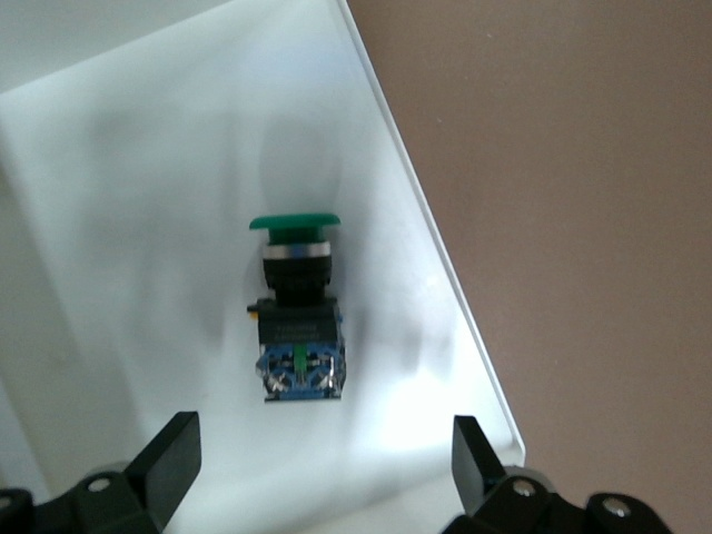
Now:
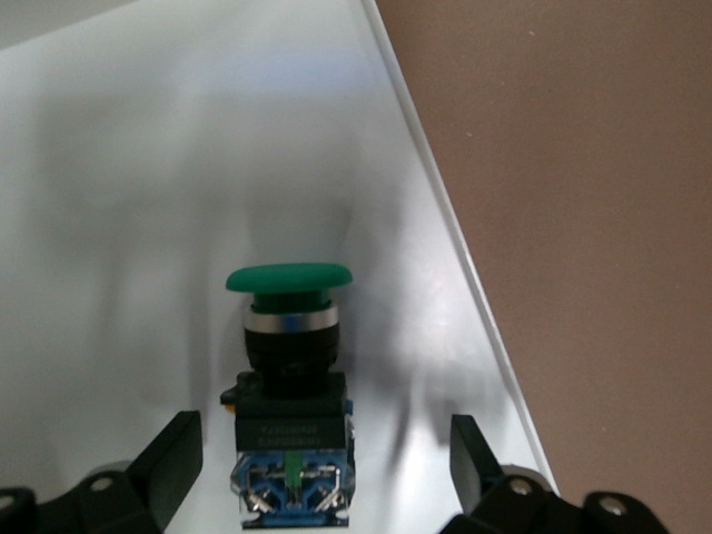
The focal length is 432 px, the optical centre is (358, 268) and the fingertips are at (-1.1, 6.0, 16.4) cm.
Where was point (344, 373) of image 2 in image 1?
[336, 298]
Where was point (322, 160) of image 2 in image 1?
[315, 139]
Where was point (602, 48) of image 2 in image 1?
[547, 47]
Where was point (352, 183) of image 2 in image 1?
[339, 155]
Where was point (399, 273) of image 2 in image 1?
[377, 223]
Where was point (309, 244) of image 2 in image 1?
[308, 201]
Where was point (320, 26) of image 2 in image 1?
[312, 38]
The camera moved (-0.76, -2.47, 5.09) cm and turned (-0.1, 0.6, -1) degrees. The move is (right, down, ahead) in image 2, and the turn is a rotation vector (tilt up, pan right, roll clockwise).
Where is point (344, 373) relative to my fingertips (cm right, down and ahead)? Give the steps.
In image 1: (336, 298)
Lens distortion: small
With the camera's turn undone = (336, 298) rotated by (0.1, -0.6, 1) degrees = (331, 297)
Shift in y = 297 - 373 = -76 px
Pixels from centre = 297 - 268 = 29 px
Depth = (focal length * move down - pixels from centre * move ahead) / shift = (432 * (-2.47) - 29 * 5.09) / (-76) = (-1067.04 - 147.61) / (-76) = -1214.65 / (-76) = 16.0 cm
Right of the camera = (x - centre x) * depth / focal length = (344 - 358) * 16.0 / 432 = -0.5 cm
Down from the camera = (y - centre y) * depth / focal length = (373 - 268) * 16.0 / 432 = 3.9 cm
From the fingertips = (right, down, depth) - fingertips = (-0.5, 3.9, 16.0) - (-1.1, 6.0, 16.4) = (0.6, -2.1, -0.4) cm
Between the fingers? no
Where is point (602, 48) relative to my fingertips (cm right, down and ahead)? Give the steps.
In image 1: (547, 47)
Lens distortion: small
With the camera's turn undone = (547, 47) rotated by (0.1, -0.6, 1) degrees = (546, 50)
Shift in x = 546 - 602 = -56 px
Pixels from centre = 546 - 358 = 188 px
Depth = (focal length * move right - pixels from centre * move ahead) / shift = (432 * (-0.76) - 188 * 5.09) / (-56) = (-328.32 - 956.92) / (-56) = -1285.24 / (-56) = 23.0 cm
Right of the camera ~ 13.2 cm
Down from the camera ~ -11.9 cm
From the fingertips = (right, down, depth) - fingertips = (13.2, -11.9, 23.0) - (-1.1, 6.0, 16.4) = (14.3, -17.9, 6.6) cm
Between the fingers? no
